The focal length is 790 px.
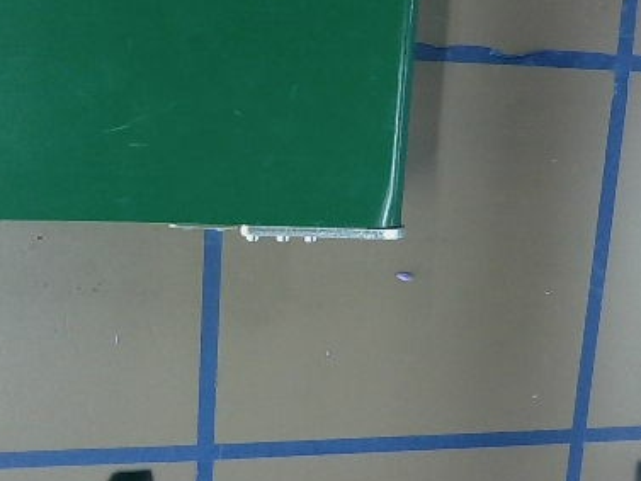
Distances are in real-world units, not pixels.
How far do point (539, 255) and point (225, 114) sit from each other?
0.737 feet

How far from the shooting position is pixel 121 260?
1.429 ft

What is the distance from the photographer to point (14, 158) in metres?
0.344

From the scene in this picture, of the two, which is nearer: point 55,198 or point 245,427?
point 55,198

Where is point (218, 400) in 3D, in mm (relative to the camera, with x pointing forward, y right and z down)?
(466, -59, 93)

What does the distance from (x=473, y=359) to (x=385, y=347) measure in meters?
0.057

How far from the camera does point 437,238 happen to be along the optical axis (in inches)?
18.23

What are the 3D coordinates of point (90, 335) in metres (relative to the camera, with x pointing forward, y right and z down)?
(0.443, -0.127, 0.053)

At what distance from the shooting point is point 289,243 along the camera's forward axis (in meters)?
0.449

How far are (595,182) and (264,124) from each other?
22.3 centimetres

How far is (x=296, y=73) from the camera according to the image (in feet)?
1.165

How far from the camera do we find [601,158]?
1.533 feet

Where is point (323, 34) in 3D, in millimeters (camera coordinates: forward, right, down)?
(353, 2, -94)

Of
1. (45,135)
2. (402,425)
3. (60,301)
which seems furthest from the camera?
(402,425)

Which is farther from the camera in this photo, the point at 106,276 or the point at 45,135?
the point at 106,276

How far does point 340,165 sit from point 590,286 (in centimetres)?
20.8

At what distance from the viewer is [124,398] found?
456mm

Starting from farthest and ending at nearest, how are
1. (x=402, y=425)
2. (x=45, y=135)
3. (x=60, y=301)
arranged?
(x=402, y=425) > (x=60, y=301) > (x=45, y=135)

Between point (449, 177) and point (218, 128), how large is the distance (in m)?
0.158

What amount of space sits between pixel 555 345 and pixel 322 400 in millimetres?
149

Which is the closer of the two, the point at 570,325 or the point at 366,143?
the point at 366,143

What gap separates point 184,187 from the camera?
1.174ft

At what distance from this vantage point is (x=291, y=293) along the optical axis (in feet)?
1.497
